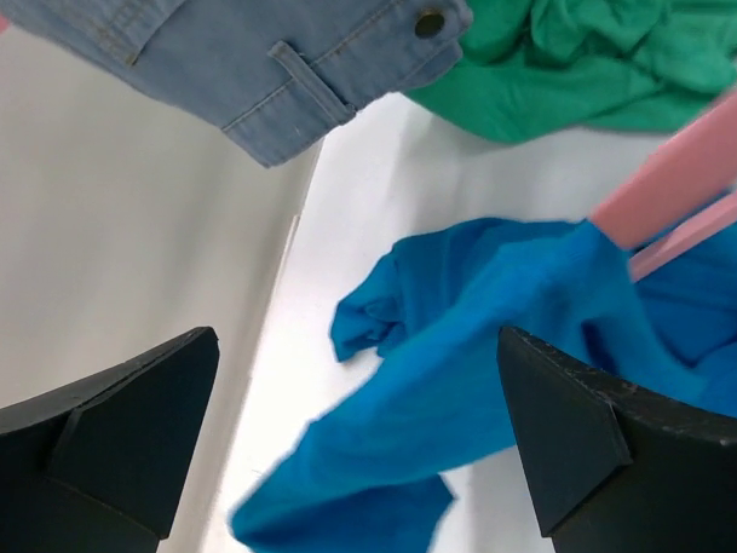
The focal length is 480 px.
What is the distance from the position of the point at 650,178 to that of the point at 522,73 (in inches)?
15.25

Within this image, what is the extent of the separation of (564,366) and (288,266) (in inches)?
22.83

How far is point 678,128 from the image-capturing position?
0.38m

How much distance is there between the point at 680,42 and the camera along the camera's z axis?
392mm

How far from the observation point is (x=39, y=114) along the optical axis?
0.47m

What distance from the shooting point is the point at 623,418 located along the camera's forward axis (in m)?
0.07

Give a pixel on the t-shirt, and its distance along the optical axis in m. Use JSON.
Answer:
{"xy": [465, 355], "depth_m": 0.163}

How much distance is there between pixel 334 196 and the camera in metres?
0.65

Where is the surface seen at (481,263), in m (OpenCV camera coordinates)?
(0.101, -0.012, 0.425)

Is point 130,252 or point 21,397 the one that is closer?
point 21,397

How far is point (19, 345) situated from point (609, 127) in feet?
1.97

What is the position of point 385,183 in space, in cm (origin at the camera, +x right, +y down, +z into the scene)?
(2.1, -11.5, 59.0)

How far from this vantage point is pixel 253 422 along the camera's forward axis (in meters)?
0.61

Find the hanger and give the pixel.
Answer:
(689, 177)

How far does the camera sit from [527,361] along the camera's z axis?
0.12 metres

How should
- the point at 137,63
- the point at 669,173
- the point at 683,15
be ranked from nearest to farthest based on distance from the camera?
1. the point at 669,173
2. the point at 137,63
3. the point at 683,15

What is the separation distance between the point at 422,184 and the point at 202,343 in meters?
0.44

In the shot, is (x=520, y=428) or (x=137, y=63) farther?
(x=137, y=63)

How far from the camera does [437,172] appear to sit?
0.54 m
